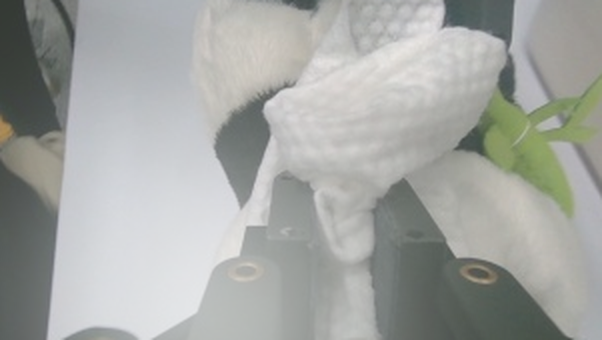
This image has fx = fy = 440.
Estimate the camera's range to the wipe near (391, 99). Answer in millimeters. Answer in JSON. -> {"answer_mm": 77}
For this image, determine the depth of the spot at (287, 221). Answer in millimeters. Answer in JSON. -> {"answer_mm": 79}
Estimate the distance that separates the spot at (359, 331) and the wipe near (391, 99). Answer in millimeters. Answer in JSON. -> {"answer_mm": 44}
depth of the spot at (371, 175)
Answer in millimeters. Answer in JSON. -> {"answer_mm": 83}
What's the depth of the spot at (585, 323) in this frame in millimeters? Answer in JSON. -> {"answer_mm": 219}
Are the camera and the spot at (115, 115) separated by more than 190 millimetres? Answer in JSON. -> {"answer": true}
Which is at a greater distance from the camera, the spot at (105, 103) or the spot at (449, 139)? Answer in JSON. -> {"answer": "spot at (105, 103)"}
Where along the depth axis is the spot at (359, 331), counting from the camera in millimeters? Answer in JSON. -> {"answer_mm": 82}
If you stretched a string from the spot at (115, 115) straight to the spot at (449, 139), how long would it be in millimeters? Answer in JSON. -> {"answer_mm": 268}
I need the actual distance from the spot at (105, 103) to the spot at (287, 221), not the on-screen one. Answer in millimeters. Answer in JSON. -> {"answer_mm": 270}
